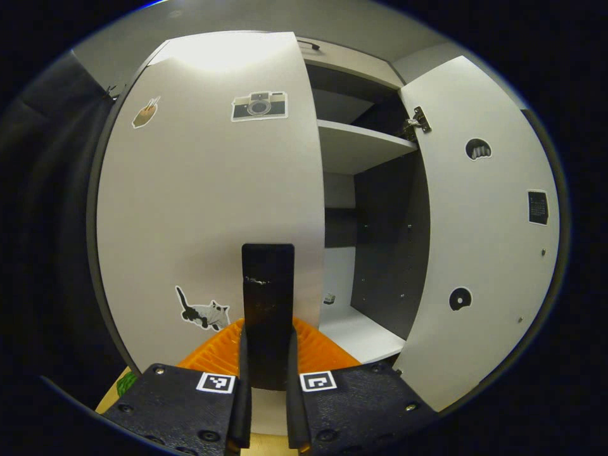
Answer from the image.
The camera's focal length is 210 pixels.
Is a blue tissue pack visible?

No.

What distance separates the white shelf near <361, 146> from the camera, in metres? Don't guess: give "not visible" if it isn't shown.

About 0.335 m.

